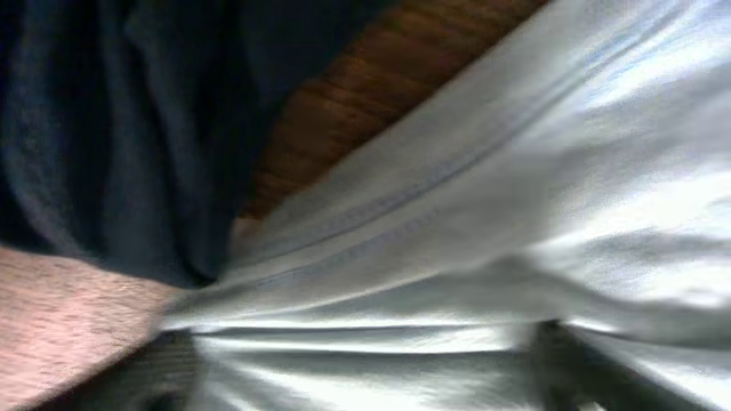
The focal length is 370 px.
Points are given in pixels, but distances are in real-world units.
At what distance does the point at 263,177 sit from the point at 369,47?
0.123ft

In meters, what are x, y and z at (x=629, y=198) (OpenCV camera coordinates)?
(0.062, -0.002, 0.086)

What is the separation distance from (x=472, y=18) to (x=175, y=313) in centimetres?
10.1

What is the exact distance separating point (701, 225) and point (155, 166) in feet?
0.392

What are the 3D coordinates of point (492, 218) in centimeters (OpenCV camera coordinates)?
(3.0, 0.3, 8.8)

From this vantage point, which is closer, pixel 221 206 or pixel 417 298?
pixel 221 206

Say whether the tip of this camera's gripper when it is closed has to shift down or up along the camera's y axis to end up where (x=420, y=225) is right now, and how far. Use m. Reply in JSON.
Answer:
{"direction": "up", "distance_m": 0.029}

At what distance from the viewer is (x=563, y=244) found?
90 mm

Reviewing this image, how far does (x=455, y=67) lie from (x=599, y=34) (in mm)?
29

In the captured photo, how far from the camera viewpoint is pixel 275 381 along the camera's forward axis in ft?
0.343

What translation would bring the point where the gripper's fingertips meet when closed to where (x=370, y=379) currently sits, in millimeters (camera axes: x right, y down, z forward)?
(2, 15, 9)

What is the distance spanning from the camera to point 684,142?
0.269ft

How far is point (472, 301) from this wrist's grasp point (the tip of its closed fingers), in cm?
3.0

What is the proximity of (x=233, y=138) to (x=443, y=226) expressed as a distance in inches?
1.99

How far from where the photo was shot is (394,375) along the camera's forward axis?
0.104 meters

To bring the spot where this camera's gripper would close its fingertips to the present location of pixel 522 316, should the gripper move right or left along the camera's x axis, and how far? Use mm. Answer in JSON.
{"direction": "right", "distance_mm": 42}

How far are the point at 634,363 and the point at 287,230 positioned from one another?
10.1 centimetres

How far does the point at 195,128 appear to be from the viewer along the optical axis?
60mm

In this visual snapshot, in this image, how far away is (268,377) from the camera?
0.104 m

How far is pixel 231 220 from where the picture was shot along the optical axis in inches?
3.02

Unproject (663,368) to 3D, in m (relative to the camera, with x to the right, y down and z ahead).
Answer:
(0.082, 0.045, 0.101)

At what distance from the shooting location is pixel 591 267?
0.303 feet

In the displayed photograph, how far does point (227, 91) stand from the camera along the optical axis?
0.061 metres

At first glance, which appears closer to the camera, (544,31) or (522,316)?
(544,31)

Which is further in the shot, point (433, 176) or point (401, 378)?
point (401, 378)
